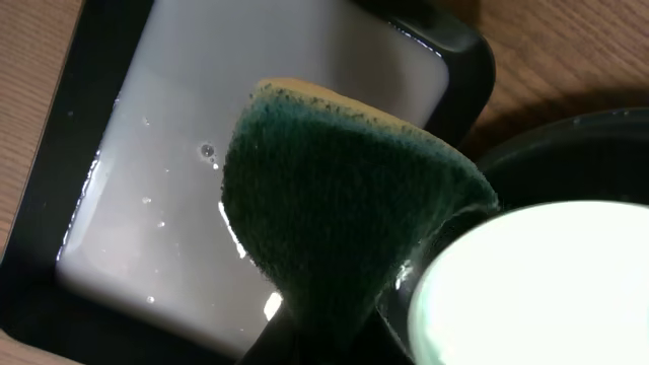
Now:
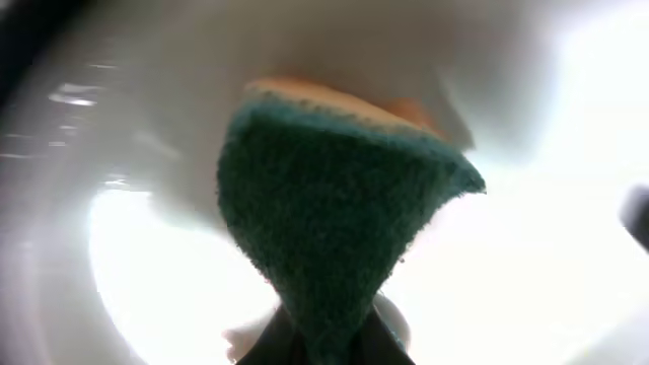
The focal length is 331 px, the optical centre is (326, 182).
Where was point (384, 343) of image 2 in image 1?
on the gripper
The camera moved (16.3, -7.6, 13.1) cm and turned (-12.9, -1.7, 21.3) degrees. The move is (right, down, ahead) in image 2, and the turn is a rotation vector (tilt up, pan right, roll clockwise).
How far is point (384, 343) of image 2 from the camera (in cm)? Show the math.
In image 1: it moves with the camera, so can't triangulate
Depth by eye ≈ 6.7 cm
